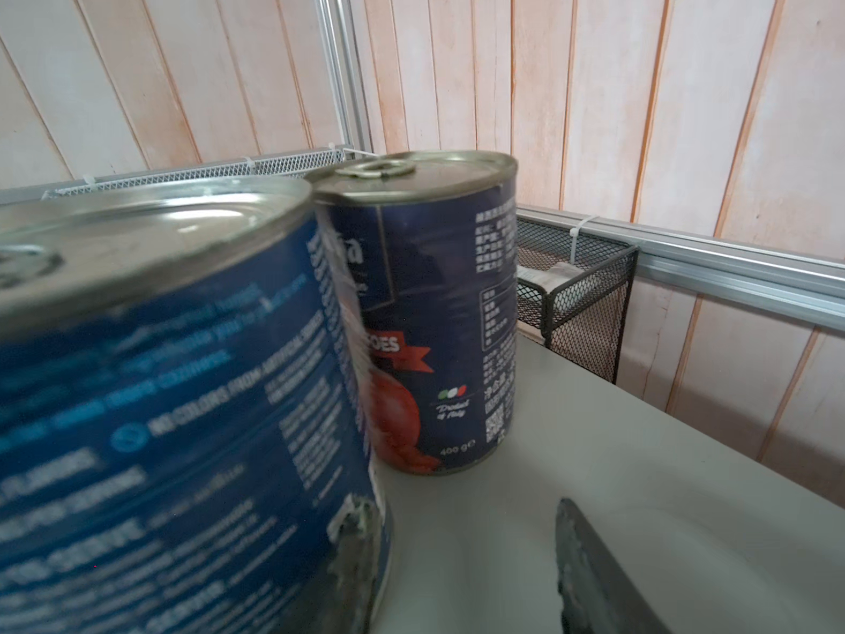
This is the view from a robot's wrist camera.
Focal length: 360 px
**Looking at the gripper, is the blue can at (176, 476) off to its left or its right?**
left

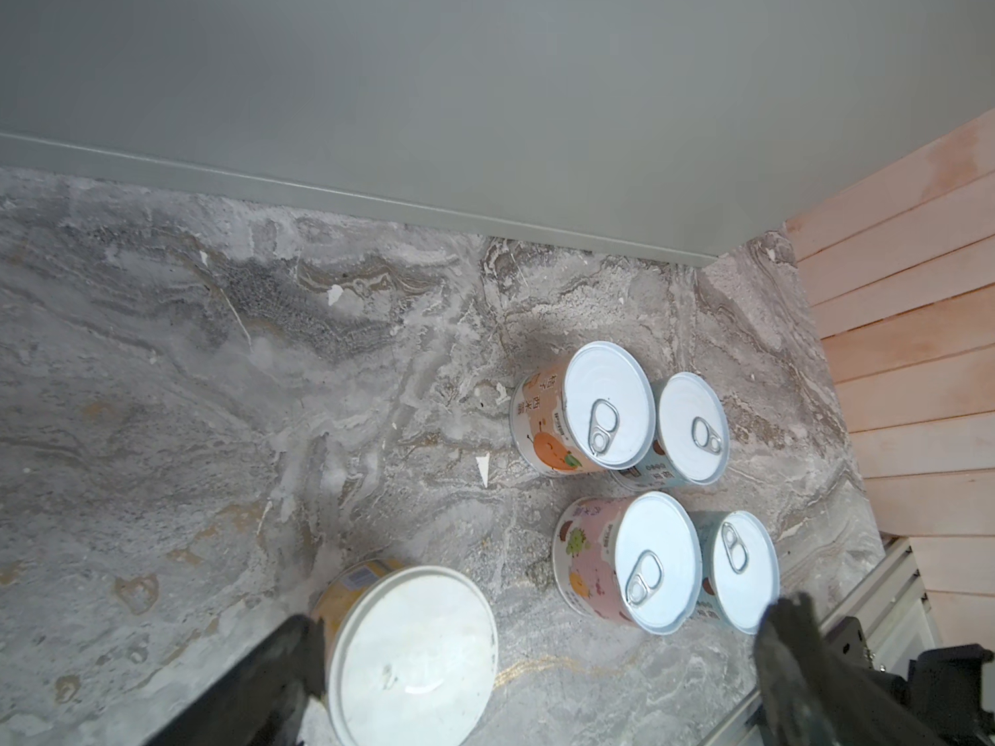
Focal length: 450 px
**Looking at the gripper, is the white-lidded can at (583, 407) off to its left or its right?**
right

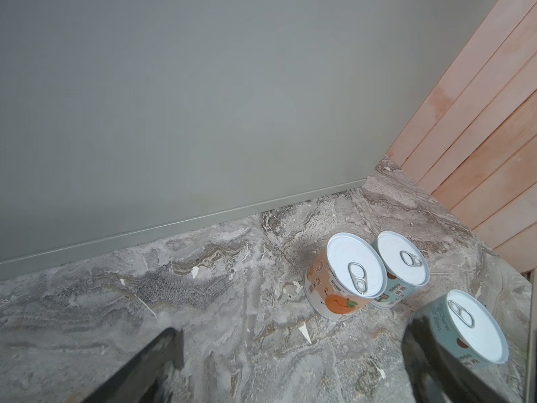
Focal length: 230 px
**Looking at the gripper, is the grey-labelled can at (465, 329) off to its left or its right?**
right

